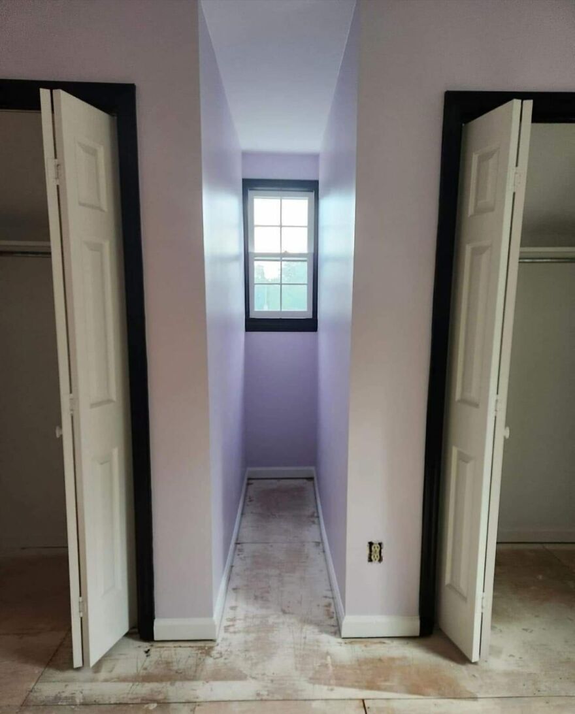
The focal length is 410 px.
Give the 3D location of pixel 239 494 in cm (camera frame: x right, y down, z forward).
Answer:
(-36, 103, 304)

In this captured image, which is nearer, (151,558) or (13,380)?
(151,558)

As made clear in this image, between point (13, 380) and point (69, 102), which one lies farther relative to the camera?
point (13, 380)

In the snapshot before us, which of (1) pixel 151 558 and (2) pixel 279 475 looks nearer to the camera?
(1) pixel 151 558

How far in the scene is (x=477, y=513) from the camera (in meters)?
1.63

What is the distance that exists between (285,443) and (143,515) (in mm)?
2019

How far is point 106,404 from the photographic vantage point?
166 cm

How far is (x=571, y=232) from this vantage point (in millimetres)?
2418

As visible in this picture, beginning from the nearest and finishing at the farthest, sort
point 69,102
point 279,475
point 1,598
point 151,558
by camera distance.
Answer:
point 69,102 → point 151,558 → point 1,598 → point 279,475

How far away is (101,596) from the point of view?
167 cm

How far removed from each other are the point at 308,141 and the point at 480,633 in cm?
315

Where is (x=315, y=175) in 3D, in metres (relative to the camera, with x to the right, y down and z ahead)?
(0.24, -1.52, 3.41)

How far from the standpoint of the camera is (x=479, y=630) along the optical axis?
1658 mm

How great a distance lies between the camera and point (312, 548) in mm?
2590

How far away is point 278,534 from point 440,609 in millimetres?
1173

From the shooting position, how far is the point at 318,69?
6.83ft

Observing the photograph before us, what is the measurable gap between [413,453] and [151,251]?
1.41 m

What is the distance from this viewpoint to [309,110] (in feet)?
8.28

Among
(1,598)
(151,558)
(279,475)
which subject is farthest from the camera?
(279,475)

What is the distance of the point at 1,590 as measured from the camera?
2174mm

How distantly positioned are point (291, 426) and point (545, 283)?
7.26 ft

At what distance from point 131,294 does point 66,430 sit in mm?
584

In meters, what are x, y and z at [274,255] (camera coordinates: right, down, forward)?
(-0.11, -0.88, 3.55)
